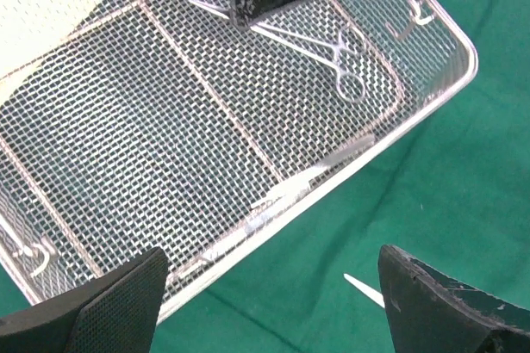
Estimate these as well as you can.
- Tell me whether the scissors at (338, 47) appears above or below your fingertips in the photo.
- above
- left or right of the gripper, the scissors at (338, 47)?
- right
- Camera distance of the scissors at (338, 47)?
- 34.2 cm
